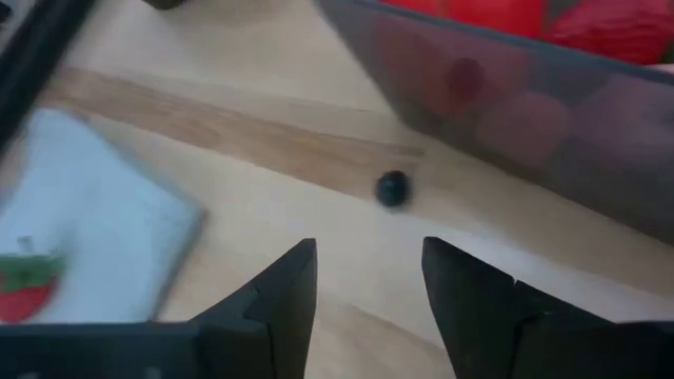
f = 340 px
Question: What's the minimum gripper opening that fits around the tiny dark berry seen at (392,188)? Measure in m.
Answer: 0.016 m

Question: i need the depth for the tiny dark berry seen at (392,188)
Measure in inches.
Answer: 5.9 in

